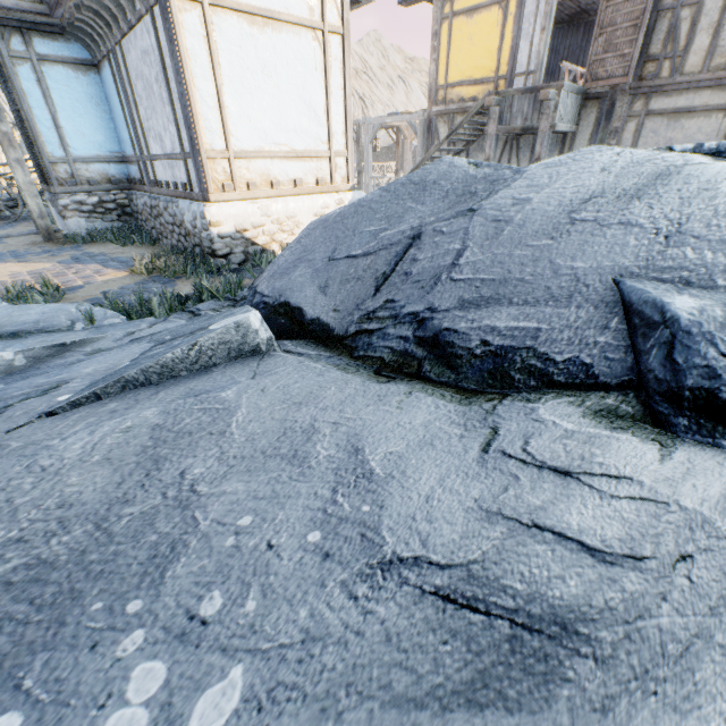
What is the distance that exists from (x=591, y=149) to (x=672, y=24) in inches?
369

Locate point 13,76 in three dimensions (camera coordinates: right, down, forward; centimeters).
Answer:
(-687, -562, 712)

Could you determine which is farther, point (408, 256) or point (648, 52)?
point (648, 52)

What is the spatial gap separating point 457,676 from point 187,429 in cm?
168

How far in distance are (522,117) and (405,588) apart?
11385mm

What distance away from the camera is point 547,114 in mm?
8867

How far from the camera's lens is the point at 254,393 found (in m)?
2.28

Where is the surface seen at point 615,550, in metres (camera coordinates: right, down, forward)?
(1.04, 0.77, 1.49)

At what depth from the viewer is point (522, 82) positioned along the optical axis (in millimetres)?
10562

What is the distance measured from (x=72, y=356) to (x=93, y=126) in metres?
8.27

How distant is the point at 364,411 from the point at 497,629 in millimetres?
1235

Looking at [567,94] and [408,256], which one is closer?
[408,256]

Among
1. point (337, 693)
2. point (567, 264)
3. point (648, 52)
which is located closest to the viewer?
point (337, 693)

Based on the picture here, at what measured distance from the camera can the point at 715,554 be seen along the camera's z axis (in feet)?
4.89

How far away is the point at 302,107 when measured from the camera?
6.19 m

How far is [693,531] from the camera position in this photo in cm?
154

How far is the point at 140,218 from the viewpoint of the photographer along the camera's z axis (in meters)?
8.57

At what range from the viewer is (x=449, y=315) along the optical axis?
2658mm

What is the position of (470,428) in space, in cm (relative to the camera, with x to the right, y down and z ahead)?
(63, 39, 214)

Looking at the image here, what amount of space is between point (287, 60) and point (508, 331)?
6087 mm

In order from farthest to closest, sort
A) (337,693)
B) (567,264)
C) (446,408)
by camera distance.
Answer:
(567,264)
(446,408)
(337,693)

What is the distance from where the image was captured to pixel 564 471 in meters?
1.82

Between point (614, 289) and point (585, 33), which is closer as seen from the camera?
point (614, 289)
